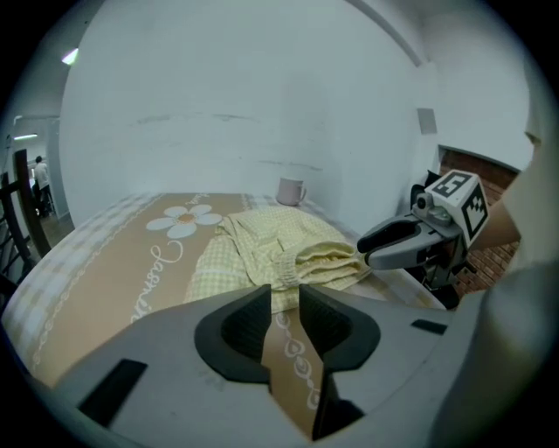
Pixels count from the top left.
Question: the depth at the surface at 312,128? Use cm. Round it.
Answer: about 48 centimetres

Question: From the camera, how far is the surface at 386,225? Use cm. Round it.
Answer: about 17 centimetres

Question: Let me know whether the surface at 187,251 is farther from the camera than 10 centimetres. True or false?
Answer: true

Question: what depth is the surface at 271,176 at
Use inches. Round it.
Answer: about 20 inches

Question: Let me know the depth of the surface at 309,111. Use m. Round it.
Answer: about 0.44 metres

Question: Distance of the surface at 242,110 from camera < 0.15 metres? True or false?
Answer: false

